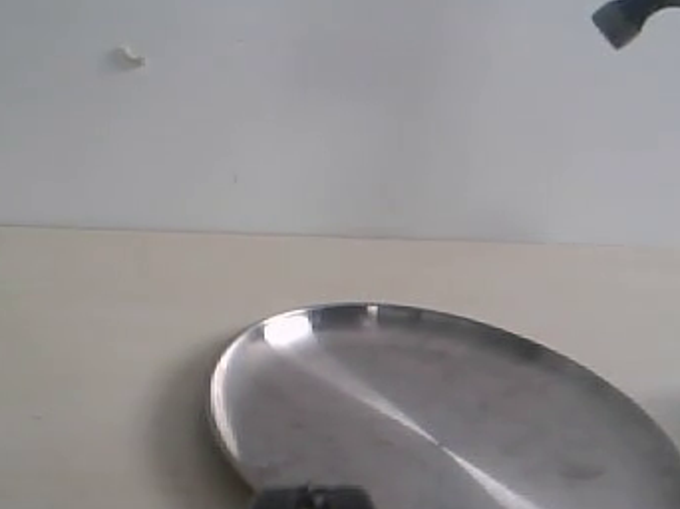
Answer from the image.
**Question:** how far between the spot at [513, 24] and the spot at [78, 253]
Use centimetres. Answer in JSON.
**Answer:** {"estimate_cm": 35.5}

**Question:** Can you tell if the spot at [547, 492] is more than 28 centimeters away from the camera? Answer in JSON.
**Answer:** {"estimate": true}

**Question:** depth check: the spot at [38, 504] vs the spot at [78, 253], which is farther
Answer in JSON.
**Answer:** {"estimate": "spot at [78, 253]"}

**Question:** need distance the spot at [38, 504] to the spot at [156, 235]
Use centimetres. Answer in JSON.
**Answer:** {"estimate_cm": 30.8}

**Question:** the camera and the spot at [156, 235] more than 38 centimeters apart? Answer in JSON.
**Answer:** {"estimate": true}

